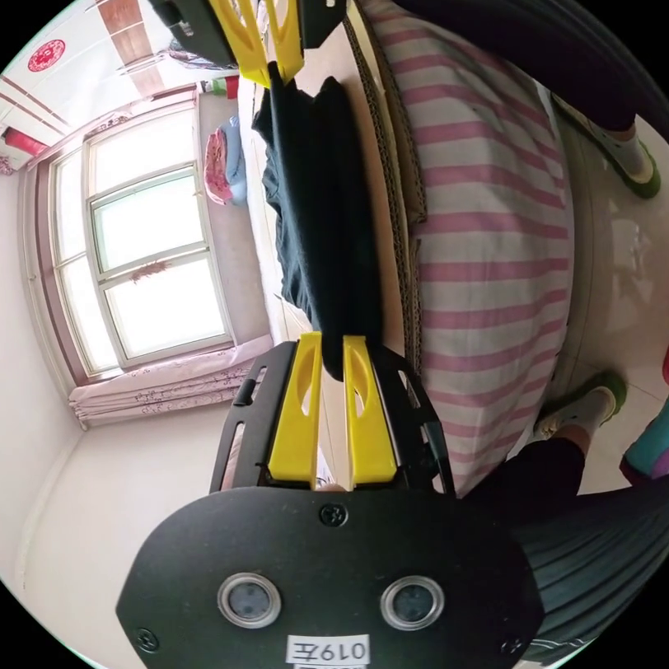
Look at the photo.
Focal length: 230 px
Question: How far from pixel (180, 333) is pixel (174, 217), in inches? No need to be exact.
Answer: 101 inches.

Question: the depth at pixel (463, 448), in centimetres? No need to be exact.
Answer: 57 centimetres.

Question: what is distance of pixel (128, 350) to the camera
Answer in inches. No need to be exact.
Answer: 161 inches.

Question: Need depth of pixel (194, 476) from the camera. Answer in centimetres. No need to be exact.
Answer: 311 centimetres.

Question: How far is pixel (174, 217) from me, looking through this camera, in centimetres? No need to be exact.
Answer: 393 centimetres.

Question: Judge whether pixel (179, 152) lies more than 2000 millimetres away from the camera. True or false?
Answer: True.

